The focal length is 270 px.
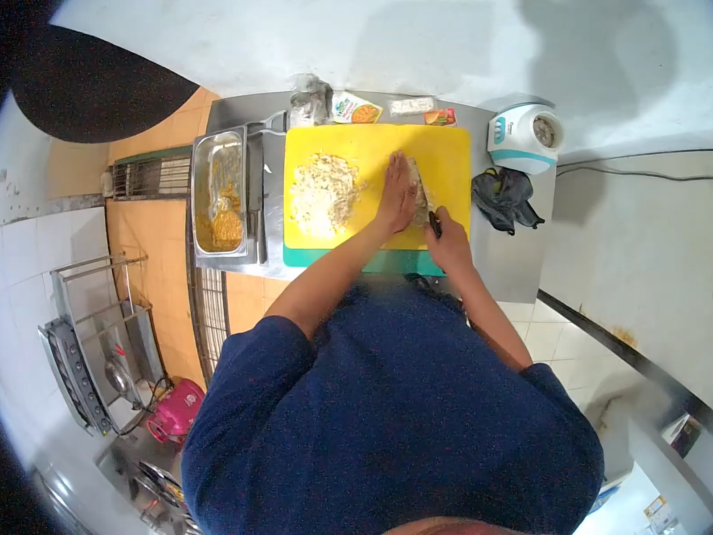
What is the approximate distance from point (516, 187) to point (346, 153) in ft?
1.365

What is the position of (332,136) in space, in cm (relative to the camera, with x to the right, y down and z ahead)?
(-6.4, -30.5, 59.2)

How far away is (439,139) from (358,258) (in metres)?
0.337

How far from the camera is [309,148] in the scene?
602mm

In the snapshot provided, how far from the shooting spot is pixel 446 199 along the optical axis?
1.857ft

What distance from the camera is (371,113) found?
58.5 centimetres

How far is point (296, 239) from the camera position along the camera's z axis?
657 mm

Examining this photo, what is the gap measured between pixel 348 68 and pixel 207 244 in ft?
1.827

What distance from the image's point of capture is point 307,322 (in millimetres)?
374

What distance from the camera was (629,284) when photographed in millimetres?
499

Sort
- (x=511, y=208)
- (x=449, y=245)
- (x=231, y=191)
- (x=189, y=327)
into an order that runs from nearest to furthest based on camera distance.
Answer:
(x=449, y=245), (x=511, y=208), (x=231, y=191), (x=189, y=327)

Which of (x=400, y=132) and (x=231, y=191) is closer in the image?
(x=400, y=132)

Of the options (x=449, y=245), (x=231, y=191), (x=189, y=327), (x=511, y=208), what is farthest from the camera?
(x=189, y=327)

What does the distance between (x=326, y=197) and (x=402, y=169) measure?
0.178m

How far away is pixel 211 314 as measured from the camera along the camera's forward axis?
1.681 meters

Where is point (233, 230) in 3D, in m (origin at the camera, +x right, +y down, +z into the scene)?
(-0.332, -0.097, 0.677)

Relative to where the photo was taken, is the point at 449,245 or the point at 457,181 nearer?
the point at 449,245

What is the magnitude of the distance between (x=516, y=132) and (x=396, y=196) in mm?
300

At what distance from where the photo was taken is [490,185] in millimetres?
565

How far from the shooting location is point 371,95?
0.575m

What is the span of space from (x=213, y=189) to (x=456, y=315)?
68.3 cm

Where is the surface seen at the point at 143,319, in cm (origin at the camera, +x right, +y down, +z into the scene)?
(-169.8, 39.6, 163.9)

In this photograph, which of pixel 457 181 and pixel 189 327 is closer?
pixel 457 181
